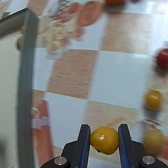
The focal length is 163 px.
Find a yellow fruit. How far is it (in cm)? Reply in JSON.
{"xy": [104, 140], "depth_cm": 10.4}
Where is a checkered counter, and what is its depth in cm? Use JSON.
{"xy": [120, 72], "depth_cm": 19.3}
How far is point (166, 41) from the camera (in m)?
0.187
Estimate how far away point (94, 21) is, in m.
0.223
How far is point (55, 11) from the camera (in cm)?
25.2
